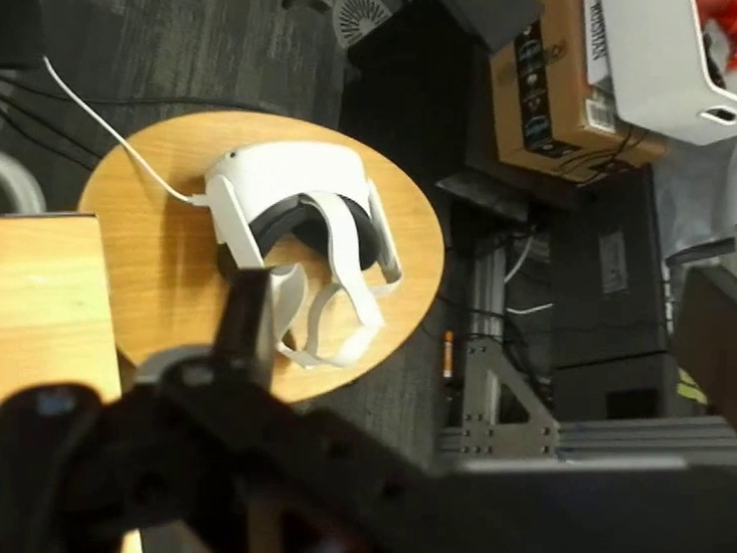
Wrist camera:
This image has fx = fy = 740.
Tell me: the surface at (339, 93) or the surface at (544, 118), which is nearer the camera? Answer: It's the surface at (544, 118).
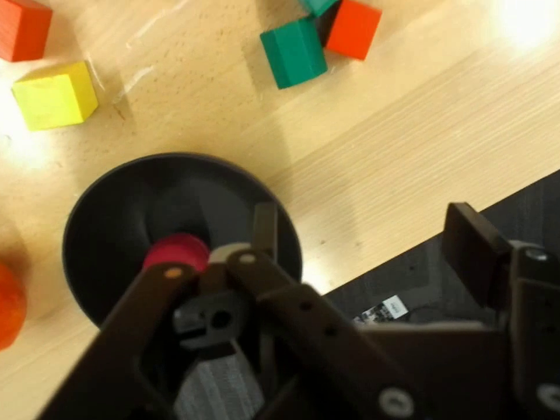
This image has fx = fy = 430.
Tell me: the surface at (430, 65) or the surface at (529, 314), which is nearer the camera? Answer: It's the surface at (529, 314).
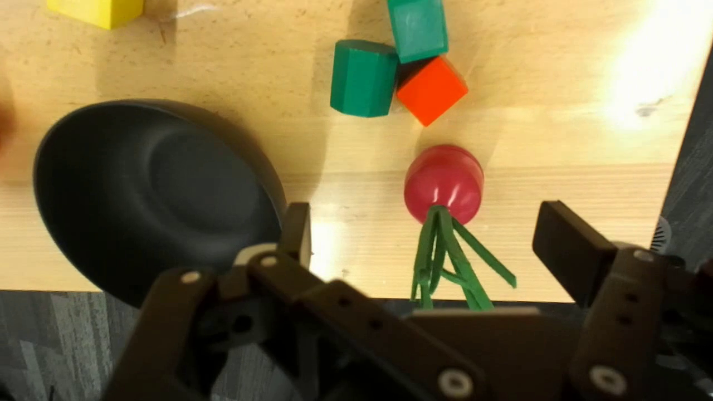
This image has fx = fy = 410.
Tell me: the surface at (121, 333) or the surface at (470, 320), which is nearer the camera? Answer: It's the surface at (470, 320).
